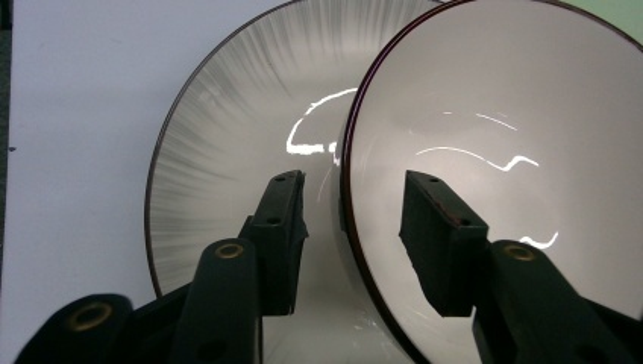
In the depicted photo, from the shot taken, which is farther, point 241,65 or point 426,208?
point 241,65

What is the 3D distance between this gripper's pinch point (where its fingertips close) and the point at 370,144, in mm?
44

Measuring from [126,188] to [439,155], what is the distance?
14.0cm

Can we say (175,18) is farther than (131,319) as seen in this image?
Yes

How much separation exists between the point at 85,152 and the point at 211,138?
57 mm

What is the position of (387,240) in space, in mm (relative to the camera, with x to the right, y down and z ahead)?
(29, 25, 144)

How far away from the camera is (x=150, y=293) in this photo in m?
0.133

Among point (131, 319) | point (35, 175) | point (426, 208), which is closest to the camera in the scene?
point (131, 319)

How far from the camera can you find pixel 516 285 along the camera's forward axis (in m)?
0.058

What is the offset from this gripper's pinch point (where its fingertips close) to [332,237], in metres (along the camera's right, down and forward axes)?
(-0.005, 0.017, 0.031)

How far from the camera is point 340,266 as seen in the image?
142mm

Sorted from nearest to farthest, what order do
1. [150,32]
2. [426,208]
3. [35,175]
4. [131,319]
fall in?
[131,319] → [426,208] → [35,175] → [150,32]

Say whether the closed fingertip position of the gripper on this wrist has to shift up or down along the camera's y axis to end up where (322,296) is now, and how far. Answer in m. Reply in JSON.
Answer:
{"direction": "down", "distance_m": 0.040}

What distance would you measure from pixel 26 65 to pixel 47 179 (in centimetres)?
5.4

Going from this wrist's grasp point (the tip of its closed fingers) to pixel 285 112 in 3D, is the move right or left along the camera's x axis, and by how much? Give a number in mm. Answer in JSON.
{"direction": "left", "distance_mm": 26}

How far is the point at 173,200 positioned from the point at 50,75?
8.8cm

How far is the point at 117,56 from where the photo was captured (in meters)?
0.152

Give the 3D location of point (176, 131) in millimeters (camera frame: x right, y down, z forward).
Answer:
(-54, -19, 123)

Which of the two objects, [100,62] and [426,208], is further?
[100,62]

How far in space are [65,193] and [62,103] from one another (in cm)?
4.1

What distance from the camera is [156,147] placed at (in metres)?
0.117

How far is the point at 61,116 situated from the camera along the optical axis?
0.468 ft

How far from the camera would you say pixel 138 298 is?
0.431 feet

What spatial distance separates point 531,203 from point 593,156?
29 mm

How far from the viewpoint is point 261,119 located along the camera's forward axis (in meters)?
0.147

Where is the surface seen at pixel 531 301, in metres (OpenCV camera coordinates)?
(0.035, 0.020, 0.054)

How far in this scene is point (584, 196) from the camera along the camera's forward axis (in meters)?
0.132
